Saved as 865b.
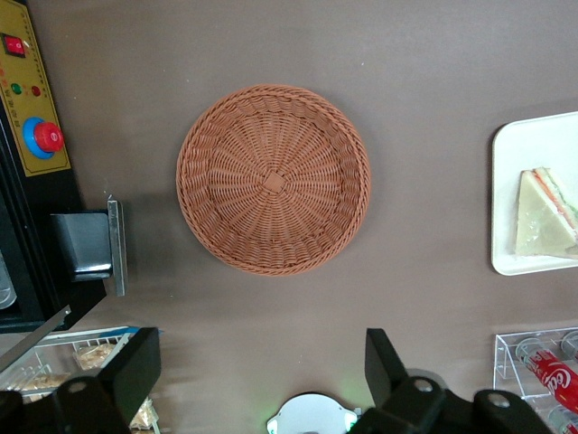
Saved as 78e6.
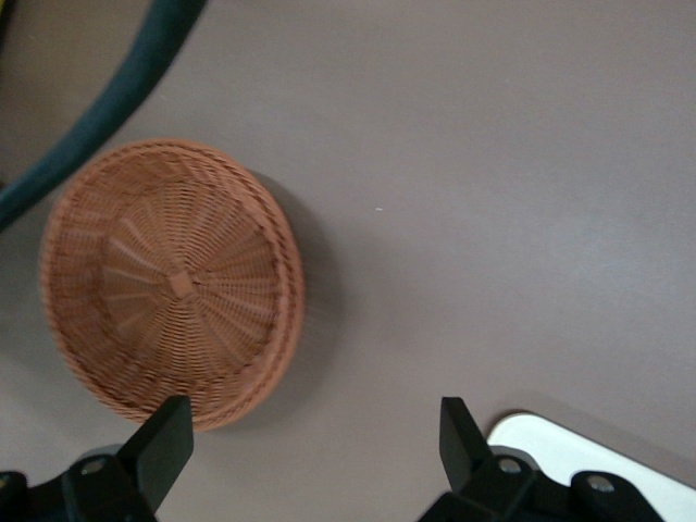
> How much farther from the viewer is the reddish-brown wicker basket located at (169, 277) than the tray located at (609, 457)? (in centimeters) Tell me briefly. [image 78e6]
Approximately 6.4 centimeters.
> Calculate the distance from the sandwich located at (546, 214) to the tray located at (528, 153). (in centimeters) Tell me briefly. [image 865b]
Straight line: 10.6 centimeters.
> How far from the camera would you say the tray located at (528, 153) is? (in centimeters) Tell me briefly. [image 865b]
Roughly 55.8 centimeters from the viewpoint.
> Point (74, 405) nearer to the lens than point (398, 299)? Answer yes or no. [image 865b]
yes
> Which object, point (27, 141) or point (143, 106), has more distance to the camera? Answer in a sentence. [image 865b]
I think point (143, 106).
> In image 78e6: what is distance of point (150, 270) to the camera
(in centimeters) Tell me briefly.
About 46.1 centimeters.
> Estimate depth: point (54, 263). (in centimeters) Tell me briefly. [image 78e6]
About 44.7 centimeters from the camera.
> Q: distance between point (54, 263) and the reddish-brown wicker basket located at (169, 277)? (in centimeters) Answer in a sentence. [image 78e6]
That's roughly 12.1 centimeters.
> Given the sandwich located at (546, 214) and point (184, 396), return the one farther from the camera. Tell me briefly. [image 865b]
point (184, 396)
